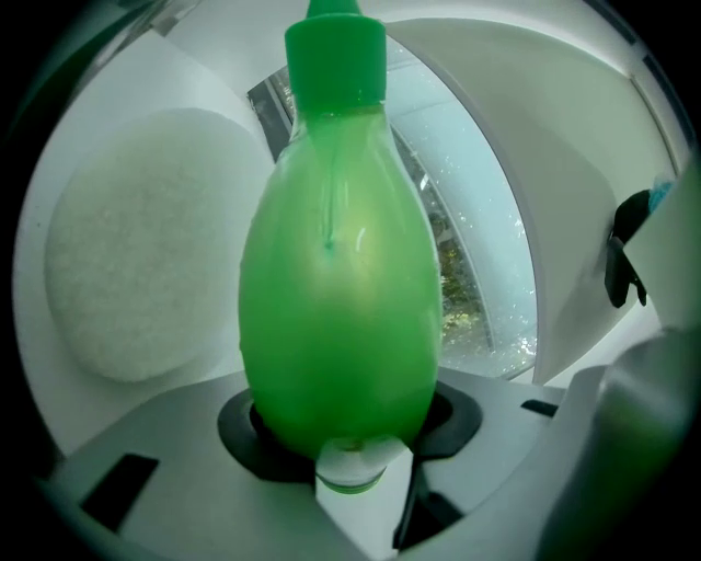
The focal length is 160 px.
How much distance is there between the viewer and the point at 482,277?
353mm

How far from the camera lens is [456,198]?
35.5 centimetres

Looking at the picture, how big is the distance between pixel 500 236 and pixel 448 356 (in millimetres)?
333

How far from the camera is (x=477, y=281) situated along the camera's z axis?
361 mm

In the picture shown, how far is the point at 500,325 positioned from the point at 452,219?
300 mm

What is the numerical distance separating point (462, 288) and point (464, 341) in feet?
0.46

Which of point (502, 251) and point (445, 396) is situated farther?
point (502, 251)

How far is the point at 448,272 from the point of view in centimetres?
39.0

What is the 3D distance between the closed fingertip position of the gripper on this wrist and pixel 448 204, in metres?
0.43

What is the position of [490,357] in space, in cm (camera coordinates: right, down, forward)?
(36.6, 20.4, 33.4)

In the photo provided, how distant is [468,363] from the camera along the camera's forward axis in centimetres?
35.6

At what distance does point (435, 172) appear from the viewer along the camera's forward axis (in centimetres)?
36.5

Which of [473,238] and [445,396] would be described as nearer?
[445,396]

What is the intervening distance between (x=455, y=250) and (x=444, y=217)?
9.0 centimetres

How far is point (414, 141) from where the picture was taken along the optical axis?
0.37 metres

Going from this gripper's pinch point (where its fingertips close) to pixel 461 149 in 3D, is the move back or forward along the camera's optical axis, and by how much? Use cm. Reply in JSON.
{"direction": "forward", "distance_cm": 19.6}

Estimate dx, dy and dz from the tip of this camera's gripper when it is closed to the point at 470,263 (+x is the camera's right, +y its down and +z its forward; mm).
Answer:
(295, -96, 255)

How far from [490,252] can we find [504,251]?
0.04 metres

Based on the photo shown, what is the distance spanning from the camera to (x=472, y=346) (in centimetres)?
35.9

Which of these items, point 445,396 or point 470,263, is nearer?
point 445,396

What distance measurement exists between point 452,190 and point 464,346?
1.342 feet

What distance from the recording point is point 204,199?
0.17 m

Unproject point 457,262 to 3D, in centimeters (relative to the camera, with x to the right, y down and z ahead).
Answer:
(27.3, -4.6, 38.0)

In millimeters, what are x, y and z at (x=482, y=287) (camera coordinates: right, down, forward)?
(335, 19, 355)
